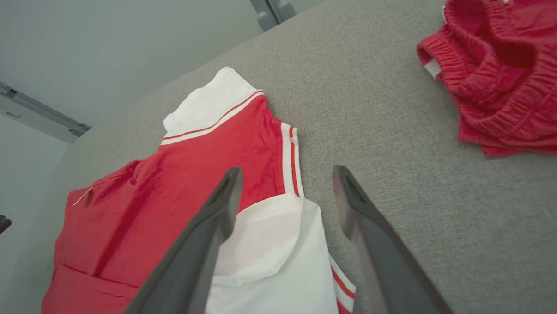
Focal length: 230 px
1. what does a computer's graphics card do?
it handles the work of drawing images and video for the screen.
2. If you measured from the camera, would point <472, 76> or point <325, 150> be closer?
point <472, 76>
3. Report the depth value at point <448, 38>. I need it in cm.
17.0 cm
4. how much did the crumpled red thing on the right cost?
i can't tell its price from a photo.
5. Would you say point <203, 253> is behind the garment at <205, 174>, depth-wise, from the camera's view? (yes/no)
no
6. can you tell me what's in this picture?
a red and white piece of clothing is spread out on a grey surface below two dark gripper fingers, with another crumpled red garment off to the upper right.
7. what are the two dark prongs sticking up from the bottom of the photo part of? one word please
gripper
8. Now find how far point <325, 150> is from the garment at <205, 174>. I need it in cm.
13.5 cm
